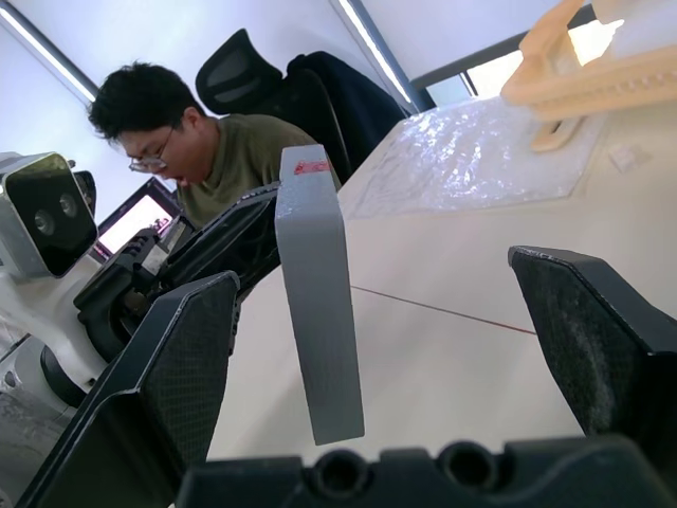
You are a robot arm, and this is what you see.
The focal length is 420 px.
Q1. Which is the far one, point x=166, y=328 or point x=300, y=151? Reply in plain English.
A1. My answer is point x=300, y=151.

Q2. The lid seen at x=316, y=316 — depth (mm)? Reply in plain English.
A2. Looks like 100 millimetres.

Q3. Guess how far point x=144, y=293 is from the lens. (in mm) Reply in plain English.
A3. Roughly 157 millimetres.

Q4. Camera distance of point x=460, y=46 (mm)? Reply in plain English.
A4. Around 912 millimetres.

Q5. point x=517, y=157 or point x=543, y=341 nearer to camera
Reply in plain English.
A5. Should be point x=543, y=341.

Q6. What's the camera's distance to point x=581, y=180 (mm)? Reply in plain English.
A6. Looks like 389 millimetres.

